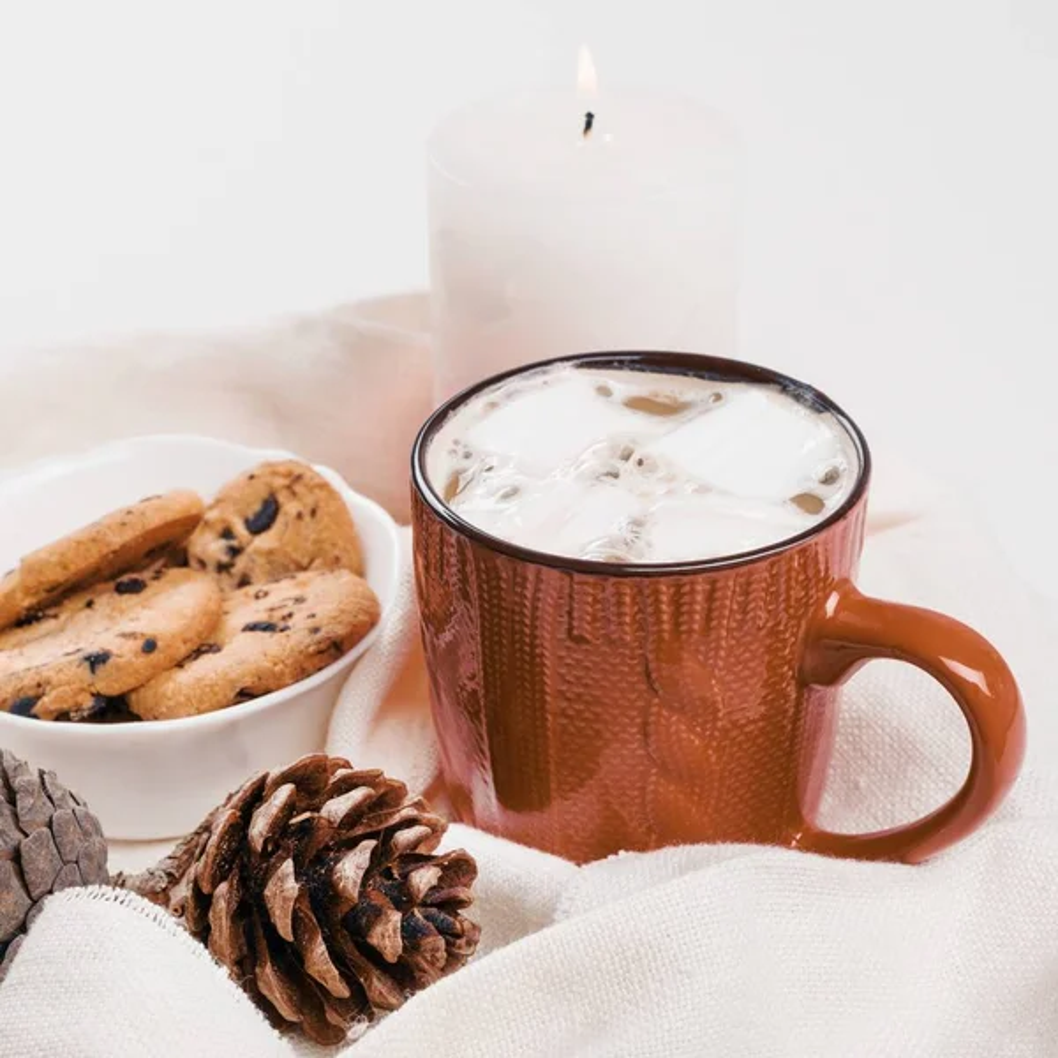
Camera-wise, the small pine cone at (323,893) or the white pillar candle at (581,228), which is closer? the small pine cone
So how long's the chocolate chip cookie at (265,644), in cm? about 5.5 centimeters
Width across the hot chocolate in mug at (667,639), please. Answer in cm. about 10.0 centimeters
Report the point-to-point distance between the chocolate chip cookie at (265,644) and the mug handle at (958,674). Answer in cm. about 14.8 centimeters
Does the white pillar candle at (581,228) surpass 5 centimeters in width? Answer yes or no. yes
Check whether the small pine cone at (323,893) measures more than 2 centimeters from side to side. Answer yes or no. yes
